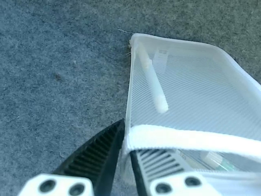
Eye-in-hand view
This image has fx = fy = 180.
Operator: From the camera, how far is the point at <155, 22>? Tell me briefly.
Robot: I'd estimate 0.282 m.
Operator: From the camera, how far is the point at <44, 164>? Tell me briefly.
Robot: I'd estimate 0.244 m.
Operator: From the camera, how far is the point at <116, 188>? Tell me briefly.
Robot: I'd estimate 0.250 m.
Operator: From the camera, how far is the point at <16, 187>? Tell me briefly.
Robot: I'd estimate 0.238 m.
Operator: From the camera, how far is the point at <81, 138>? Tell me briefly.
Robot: I'd estimate 0.252 m.
